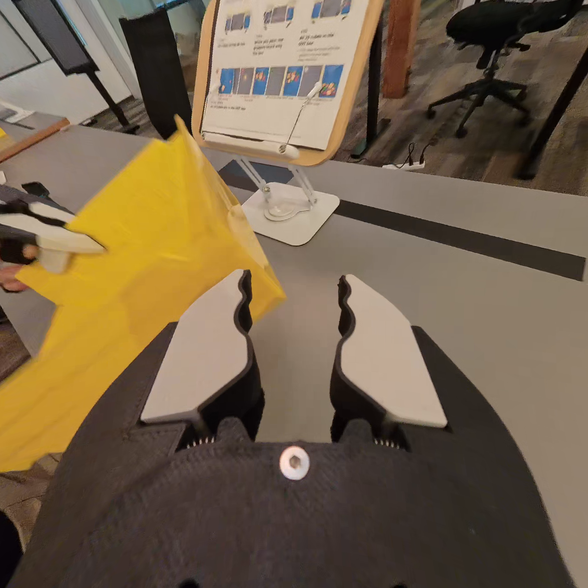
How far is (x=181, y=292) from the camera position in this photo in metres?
0.161

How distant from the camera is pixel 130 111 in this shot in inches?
158.65

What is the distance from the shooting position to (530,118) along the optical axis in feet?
5.351

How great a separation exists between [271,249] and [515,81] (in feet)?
9.568

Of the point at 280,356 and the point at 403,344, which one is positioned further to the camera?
the point at 280,356

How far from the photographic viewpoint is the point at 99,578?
36 millimetres

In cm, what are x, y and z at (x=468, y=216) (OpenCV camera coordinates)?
(31.6, -14.0, 44.6)

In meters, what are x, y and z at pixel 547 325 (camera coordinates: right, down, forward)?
(0.327, 0.040, 0.319)

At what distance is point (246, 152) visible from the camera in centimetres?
42.4

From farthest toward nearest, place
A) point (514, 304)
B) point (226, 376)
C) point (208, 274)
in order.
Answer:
point (514, 304) > point (208, 274) > point (226, 376)

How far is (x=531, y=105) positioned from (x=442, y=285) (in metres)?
2.456

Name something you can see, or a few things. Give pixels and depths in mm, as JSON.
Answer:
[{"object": "office chair", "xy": [490, 28], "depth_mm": 1380}, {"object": "dark strip", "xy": [461, 239], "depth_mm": 423}, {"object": "grey table", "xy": [445, 302], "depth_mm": 365}, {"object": "yellow box", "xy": [143, 254], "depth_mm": 319}]

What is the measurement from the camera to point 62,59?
1.367 meters

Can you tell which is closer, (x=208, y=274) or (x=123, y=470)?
(x=123, y=470)

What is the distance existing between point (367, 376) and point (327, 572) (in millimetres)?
42

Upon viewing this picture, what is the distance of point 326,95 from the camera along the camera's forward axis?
33.6cm

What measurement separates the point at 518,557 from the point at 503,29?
91.32 inches

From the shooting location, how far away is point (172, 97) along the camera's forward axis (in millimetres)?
1216
